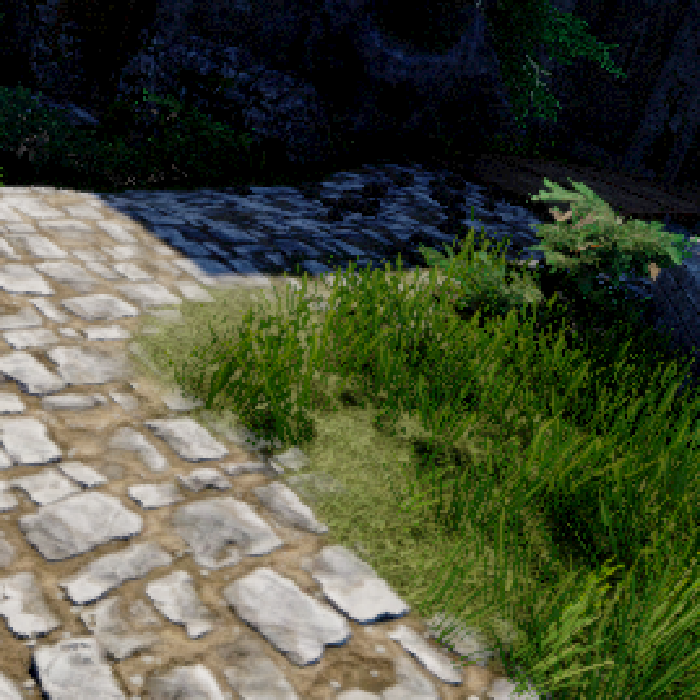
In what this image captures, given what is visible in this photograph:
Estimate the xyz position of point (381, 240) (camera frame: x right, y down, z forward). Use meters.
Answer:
(0.31, -1.04, 7.85)

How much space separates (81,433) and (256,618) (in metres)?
1.26

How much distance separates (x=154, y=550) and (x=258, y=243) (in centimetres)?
396

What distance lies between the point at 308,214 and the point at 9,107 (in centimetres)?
567

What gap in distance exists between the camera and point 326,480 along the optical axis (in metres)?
3.78

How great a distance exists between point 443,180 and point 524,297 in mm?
5819

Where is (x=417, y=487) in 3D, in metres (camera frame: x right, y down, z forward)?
(0.33, 0.65, 3.94)

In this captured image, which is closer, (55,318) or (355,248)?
(55,318)

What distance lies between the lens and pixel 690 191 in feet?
69.9

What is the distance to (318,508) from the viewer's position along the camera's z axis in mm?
3560

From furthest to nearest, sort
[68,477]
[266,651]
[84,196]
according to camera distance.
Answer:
[84,196]
[68,477]
[266,651]

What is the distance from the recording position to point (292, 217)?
8.03 metres

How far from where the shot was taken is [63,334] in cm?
433

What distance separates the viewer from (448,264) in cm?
681

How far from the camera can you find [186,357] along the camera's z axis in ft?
14.8

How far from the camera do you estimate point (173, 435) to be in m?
3.81

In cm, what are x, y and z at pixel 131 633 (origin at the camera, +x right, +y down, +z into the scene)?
(-68, 88, 266)

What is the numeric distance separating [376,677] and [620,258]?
4.31 metres

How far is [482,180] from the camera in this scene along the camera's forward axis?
491 inches

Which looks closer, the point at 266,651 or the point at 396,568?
the point at 266,651

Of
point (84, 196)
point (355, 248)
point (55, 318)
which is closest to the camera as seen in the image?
point (55, 318)

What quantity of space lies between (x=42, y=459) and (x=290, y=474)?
1.02 metres

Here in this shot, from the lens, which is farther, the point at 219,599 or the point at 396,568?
the point at 396,568
